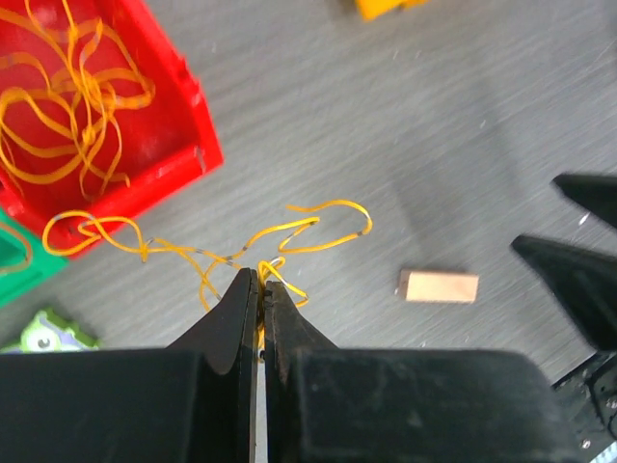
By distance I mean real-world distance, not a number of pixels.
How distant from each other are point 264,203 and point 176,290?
9.6 centimetres

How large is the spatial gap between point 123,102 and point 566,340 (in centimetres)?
49.4

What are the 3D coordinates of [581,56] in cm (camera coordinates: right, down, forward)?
(26.8, -17.2, 43.4)

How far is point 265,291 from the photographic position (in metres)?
0.121

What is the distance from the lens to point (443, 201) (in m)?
0.393

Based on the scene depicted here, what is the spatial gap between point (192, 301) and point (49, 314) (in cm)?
9.9

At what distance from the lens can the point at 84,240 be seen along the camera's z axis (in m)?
0.242

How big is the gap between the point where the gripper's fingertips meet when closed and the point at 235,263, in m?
0.182

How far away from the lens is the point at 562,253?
0.823 feet

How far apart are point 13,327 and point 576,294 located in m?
0.365

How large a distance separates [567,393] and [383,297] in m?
0.259

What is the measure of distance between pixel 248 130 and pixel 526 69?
0.912ft

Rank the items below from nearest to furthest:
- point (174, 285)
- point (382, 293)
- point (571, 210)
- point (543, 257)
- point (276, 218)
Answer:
point (543, 257), point (174, 285), point (276, 218), point (382, 293), point (571, 210)

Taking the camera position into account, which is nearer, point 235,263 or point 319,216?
point 235,263

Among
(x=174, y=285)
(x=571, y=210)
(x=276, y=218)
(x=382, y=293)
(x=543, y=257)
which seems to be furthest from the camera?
(x=571, y=210)

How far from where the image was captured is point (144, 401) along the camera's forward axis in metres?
0.030

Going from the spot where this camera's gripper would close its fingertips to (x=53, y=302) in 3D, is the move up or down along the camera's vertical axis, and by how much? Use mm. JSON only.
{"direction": "down", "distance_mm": 32}

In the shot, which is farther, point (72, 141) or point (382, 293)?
point (382, 293)

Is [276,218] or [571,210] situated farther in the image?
[571,210]

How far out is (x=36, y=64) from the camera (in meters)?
0.257

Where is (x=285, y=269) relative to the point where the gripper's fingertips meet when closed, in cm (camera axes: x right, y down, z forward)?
(-0.2, 1.3, 19.4)

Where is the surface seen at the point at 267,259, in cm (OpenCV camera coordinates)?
(-3.4, 2.3, 33.6)

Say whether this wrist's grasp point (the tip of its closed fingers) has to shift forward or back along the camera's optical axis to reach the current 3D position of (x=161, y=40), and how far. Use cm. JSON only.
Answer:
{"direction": "forward", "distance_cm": 6.9}

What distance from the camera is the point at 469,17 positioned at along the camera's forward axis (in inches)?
14.99

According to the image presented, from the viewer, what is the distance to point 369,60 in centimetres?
34.9

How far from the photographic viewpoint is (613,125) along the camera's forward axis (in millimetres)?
461

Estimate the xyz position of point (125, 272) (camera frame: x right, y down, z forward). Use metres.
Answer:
(-0.135, 0.030, 0.296)
